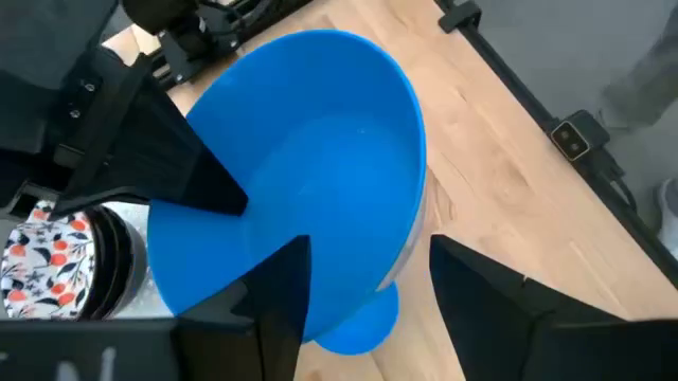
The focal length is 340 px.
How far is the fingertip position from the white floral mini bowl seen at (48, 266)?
37.2 centimetres
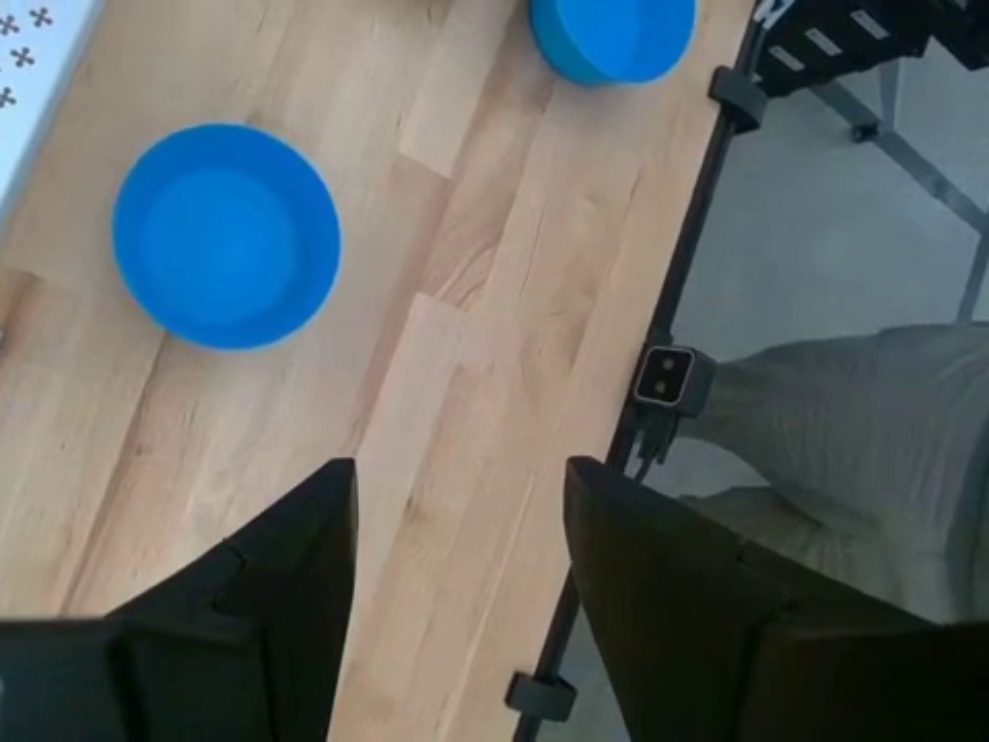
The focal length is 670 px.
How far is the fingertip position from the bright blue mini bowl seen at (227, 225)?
32.7 centimetres
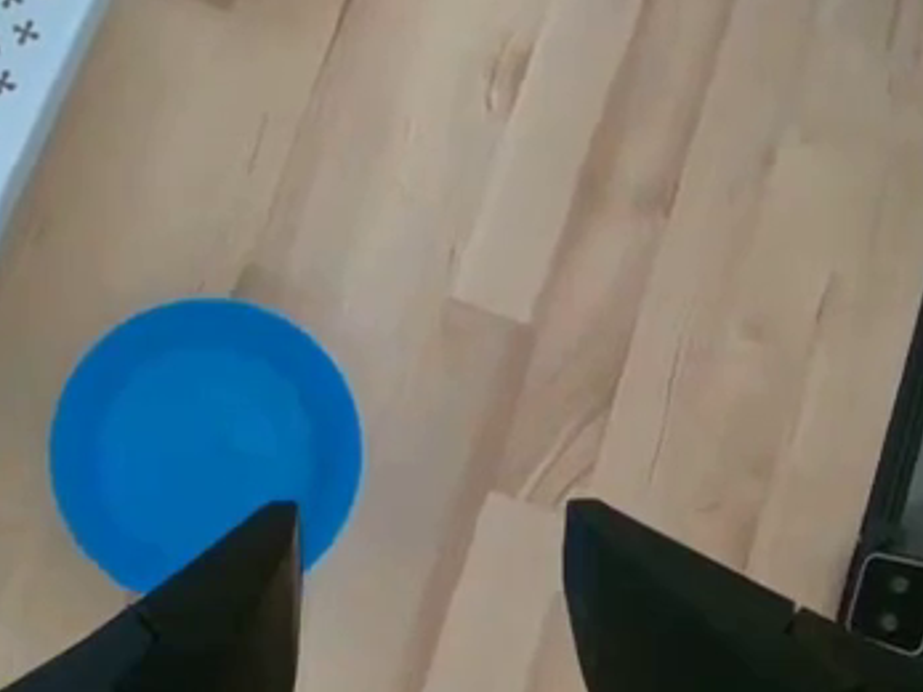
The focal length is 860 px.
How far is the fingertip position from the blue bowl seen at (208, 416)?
27.8 centimetres
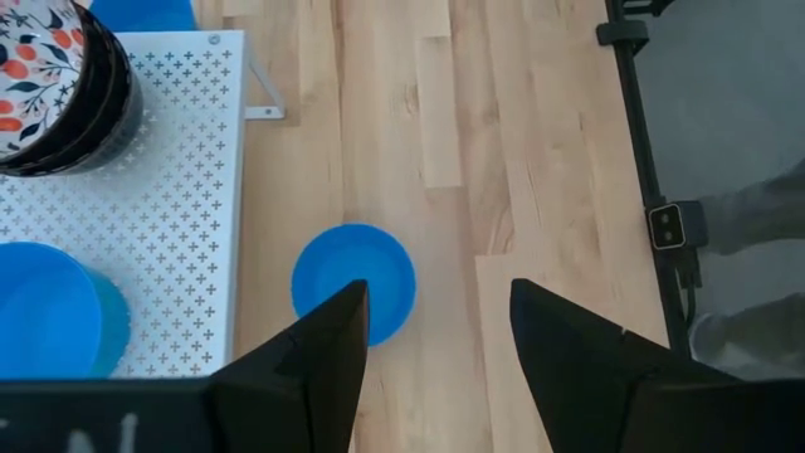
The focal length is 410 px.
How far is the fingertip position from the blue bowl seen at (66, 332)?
32.4 centimetres
